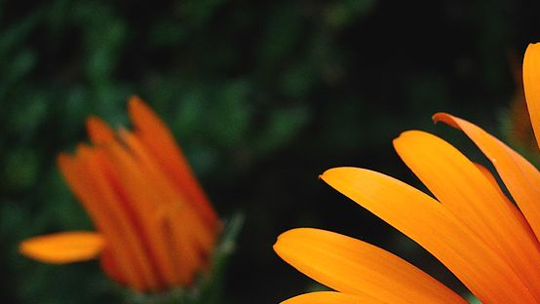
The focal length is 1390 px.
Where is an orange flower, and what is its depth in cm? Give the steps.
Location: (135, 208)
Endpoints: (96, 118), (163, 289)
Size in pixels = √((163 − 96)² + (289 − 118)²) = 184 px
Real size ≈ 2.6 cm
Distance from the camera = focal length × real size / size in pixels = 1390 × 2.6 / 184 = 19.6 cm
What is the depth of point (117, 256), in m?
0.199
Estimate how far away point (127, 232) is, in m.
0.195
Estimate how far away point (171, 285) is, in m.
0.205
